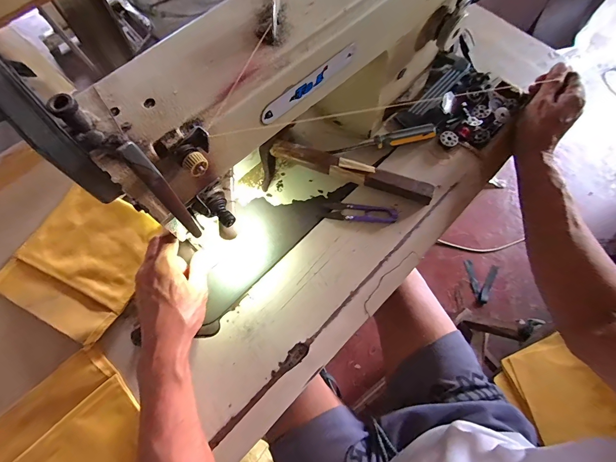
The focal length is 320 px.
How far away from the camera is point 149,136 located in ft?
0.666

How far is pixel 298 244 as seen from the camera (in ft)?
1.325

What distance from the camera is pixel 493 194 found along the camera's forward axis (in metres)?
1.329

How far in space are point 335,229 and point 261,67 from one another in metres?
0.227

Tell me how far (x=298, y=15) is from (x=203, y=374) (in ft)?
1.176

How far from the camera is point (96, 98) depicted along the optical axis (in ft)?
0.697

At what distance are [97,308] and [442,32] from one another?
505mm

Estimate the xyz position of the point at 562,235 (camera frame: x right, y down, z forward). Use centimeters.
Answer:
(32.9, 0.6, 41.4)

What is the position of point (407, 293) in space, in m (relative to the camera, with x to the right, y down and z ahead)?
(0.175, 0.110, 0.564)

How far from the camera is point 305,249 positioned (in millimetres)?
402

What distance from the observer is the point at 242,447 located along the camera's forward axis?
13.42 inches

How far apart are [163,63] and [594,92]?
2.042 meters

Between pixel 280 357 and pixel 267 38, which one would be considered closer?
pixel 267 38

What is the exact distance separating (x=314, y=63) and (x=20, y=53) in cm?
138.3

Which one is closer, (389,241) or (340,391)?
(389,241)

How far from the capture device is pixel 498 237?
1.220 metres

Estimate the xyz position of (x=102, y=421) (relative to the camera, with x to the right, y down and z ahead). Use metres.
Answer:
(-0.214, 0.198, 0.333)

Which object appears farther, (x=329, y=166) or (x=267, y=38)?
(x=329, y=166)

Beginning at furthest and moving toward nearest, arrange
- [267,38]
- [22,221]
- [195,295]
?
[22,221], [195,295], [267,38]

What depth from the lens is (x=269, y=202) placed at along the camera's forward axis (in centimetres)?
42.9

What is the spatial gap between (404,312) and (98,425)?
454 mm

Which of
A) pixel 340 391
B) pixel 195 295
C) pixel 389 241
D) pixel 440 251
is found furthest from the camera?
pixel 440 251

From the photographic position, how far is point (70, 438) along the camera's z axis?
0.327m
